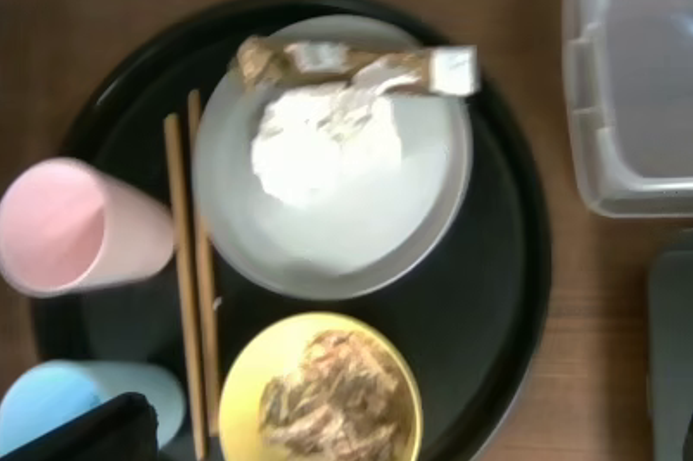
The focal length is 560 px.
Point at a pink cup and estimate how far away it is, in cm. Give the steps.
Pixel: (82, 232)
Edges: (68, 160), (91, 287)
Apparent size = √((91 - 68)² + (287 - 160)²) = 129 px
Actual size ≈ 7.5 cm
Depth = focal length · actual size / apparent size = 560 · 7.5 / 129 = 32.6 cm
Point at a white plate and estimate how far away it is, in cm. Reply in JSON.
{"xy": [324, 251], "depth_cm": 37.6}
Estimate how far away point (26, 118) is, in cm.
44.3
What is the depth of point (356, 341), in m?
0.349
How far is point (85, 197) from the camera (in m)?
0.347
